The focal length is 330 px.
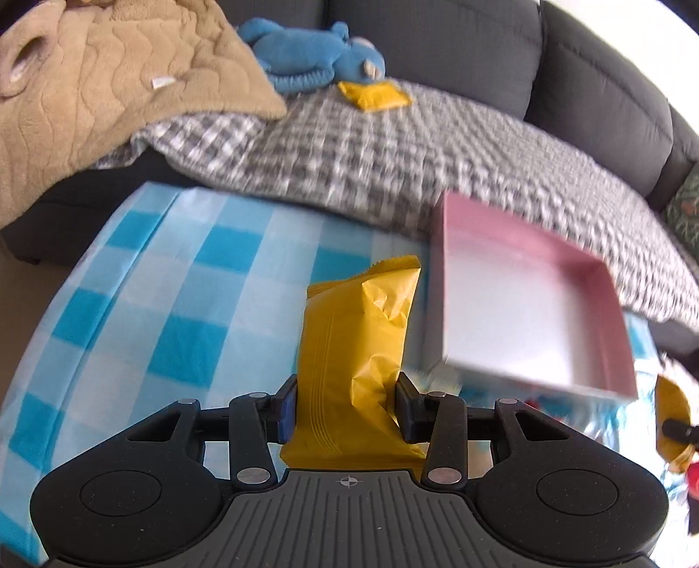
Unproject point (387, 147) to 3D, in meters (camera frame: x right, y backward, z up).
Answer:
(0.046, -0.369, 0.191)

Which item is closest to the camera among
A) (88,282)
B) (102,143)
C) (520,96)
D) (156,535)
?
(156,535)

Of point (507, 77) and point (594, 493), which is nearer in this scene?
point (594, 493)

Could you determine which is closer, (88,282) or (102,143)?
(88,282)

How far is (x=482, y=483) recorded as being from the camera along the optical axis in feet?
0.182

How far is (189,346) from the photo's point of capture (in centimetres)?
23.2

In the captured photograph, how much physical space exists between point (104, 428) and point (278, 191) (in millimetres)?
286

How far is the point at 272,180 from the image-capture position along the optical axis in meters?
0.341

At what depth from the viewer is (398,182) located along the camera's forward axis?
356 millimetres

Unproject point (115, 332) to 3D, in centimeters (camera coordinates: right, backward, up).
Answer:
(-19.5, -21.9, -2.5)

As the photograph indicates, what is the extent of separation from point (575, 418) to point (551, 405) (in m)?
0.051

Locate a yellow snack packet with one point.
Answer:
(354, 345)

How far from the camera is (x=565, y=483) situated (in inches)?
1.96

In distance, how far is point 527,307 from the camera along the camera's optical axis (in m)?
0.318

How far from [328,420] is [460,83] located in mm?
810

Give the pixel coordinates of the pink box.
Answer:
[524, 302]

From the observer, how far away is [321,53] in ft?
1.526

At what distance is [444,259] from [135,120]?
1.288 ft

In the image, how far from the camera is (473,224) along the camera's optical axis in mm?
347
